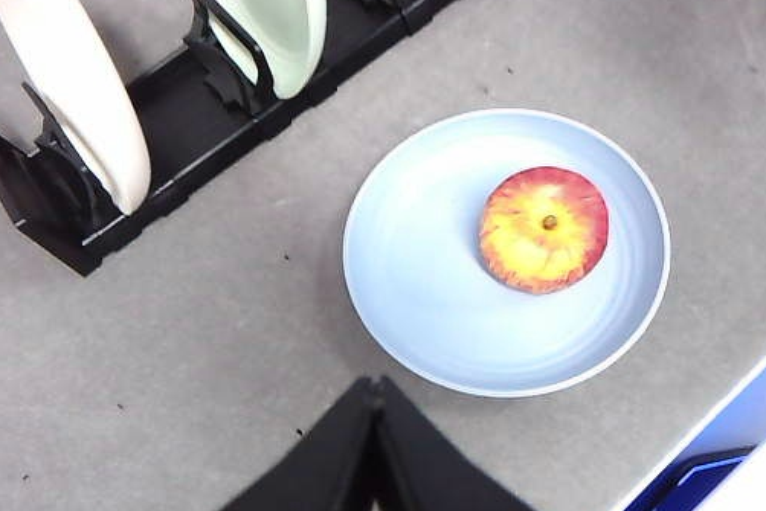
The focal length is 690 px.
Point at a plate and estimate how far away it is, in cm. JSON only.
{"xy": [423, 272], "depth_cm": 45.1}
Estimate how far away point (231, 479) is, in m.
0.422
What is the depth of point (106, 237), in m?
0.492
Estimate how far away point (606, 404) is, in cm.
40.2
